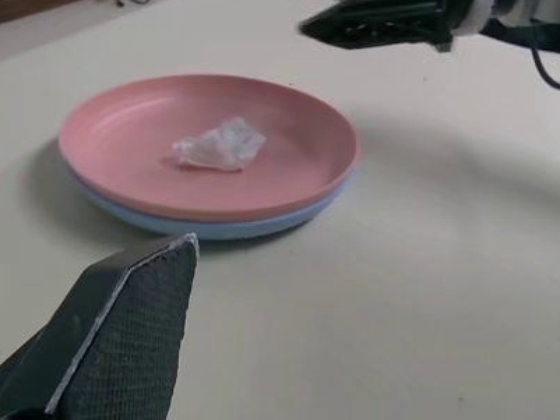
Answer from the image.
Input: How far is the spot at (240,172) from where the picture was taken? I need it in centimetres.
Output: 38.2
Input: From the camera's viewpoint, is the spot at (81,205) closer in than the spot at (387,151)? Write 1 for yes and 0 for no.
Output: 1
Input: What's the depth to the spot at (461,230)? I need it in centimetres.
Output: 35.3
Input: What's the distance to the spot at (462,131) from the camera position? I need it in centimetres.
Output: 46.2
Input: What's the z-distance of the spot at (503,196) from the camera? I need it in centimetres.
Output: 38.6
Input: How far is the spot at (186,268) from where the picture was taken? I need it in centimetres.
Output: 10.0
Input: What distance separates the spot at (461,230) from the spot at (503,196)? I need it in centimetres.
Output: 5.9
